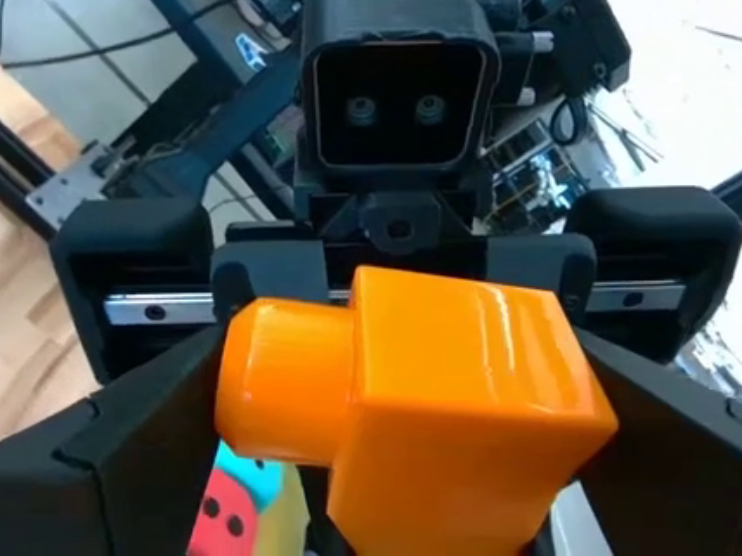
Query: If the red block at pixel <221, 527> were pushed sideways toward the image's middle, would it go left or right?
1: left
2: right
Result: 2
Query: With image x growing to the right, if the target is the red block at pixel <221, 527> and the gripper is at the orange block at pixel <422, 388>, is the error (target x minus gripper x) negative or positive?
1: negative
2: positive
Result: 1
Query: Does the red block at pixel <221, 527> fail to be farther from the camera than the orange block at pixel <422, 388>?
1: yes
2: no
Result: 2
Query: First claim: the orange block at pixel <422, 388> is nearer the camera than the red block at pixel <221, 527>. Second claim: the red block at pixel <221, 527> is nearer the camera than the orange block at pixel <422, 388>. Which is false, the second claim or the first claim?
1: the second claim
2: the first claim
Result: 1
